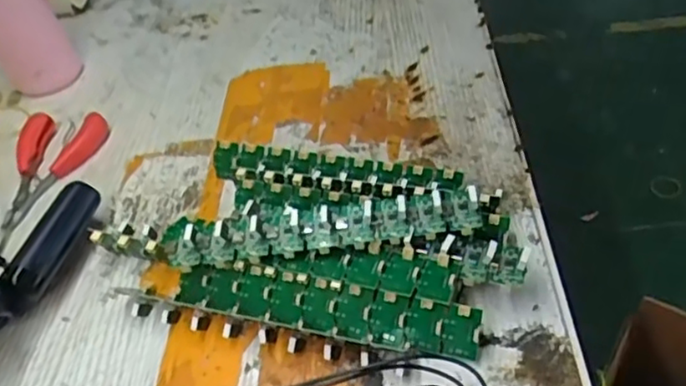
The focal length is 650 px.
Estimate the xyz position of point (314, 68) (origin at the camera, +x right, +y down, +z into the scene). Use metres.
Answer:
(-0.026, -0.114, 0.592)

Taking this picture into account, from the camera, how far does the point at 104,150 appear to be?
0.556 meters

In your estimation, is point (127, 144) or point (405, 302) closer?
point (405, 302)

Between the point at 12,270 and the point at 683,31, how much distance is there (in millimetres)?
1755

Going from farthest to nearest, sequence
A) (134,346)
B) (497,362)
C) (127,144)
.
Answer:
(127,144)
(134,346)
(497,362)

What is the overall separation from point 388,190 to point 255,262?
9.9 centimetres

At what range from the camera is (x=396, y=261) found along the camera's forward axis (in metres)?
0.390

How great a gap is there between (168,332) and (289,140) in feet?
0.605

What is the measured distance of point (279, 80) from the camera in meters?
0.582

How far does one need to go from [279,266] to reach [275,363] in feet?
0.190

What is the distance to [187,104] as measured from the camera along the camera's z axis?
0.587 m

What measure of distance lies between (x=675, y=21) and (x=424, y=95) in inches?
61.10

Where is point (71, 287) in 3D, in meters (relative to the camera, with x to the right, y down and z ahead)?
(-0.183, 0.064, 0.456)

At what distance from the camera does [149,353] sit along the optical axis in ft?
1.345

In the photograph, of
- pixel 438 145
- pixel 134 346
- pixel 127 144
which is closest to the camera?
pixel 134 346

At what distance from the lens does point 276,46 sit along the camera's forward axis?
2.051 feet

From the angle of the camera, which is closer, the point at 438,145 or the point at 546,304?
the point at 546,304

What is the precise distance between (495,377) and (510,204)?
12.9 centimetres

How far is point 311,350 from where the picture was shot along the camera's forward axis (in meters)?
0.391

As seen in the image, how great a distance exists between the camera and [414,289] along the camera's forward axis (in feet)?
1.230

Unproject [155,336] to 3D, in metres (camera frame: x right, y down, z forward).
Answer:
(-0.116, 0.089, 0.416)

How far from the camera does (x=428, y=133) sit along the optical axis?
0.511 metres
